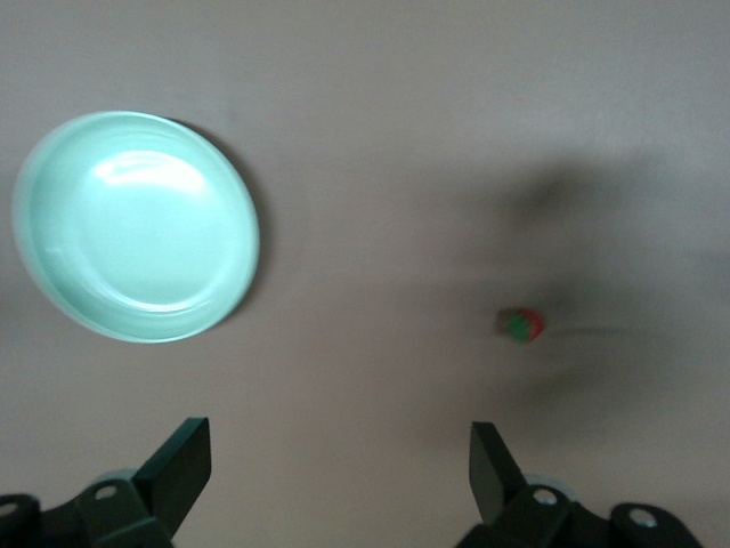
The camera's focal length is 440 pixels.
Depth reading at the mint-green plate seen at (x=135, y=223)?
About 15.4 in.
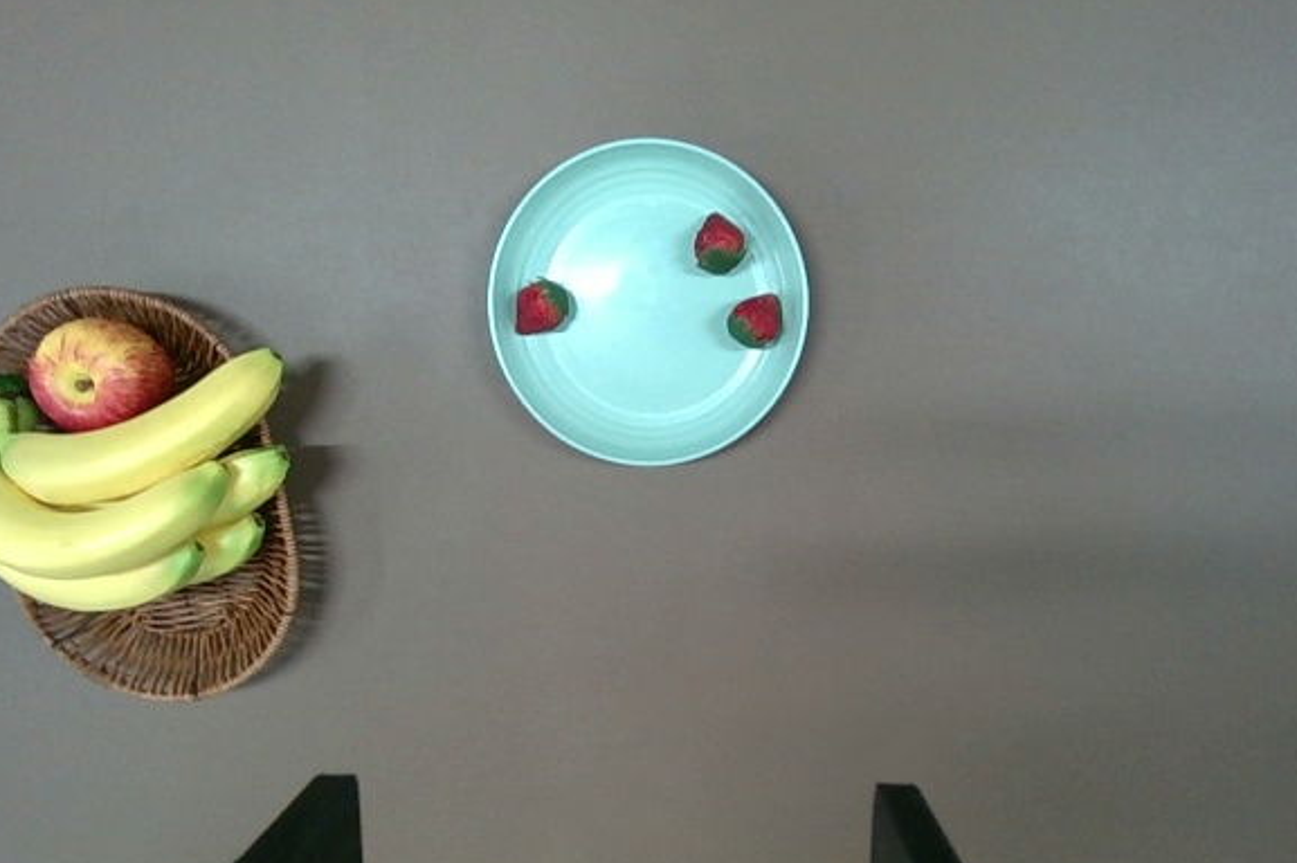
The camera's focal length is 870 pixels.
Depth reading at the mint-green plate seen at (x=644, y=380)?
About 22.3 in.
